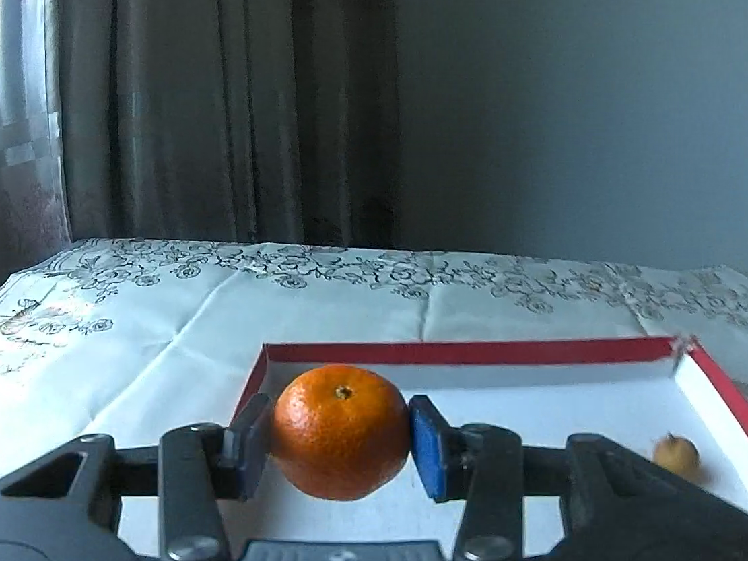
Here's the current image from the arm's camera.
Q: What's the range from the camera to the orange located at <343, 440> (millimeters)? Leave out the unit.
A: 116
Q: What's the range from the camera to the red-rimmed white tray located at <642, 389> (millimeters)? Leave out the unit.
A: 315
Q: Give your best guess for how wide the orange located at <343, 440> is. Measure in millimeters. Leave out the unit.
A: 34
